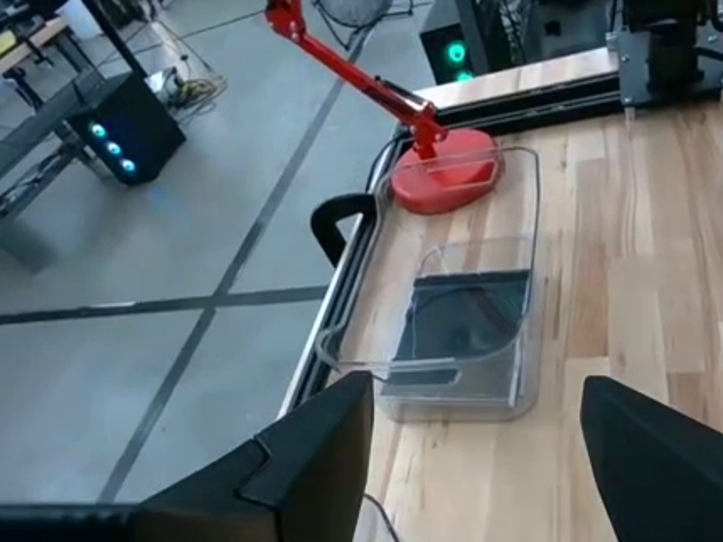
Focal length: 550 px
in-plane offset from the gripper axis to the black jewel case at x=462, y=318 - 0.012 m right, 0.136 m down
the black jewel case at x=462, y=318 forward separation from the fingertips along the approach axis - 0.400 m
